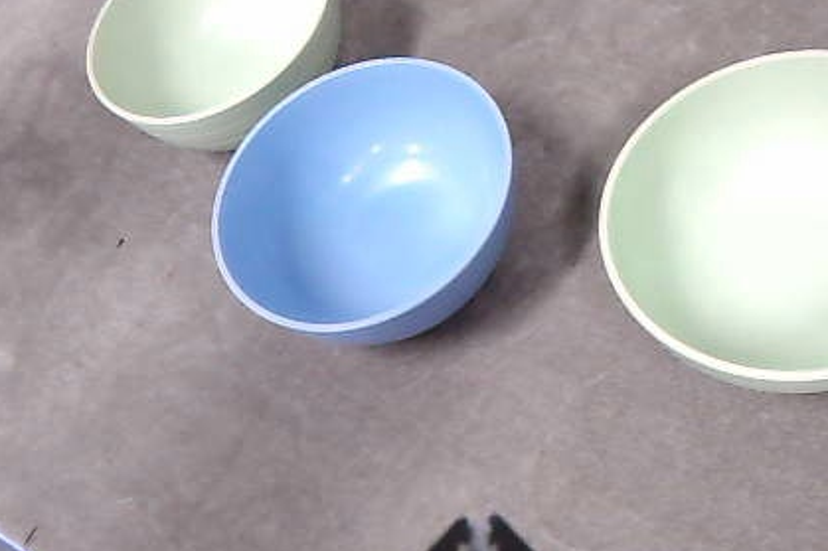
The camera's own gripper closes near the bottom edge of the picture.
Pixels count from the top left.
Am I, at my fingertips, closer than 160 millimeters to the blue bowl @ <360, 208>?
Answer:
No.
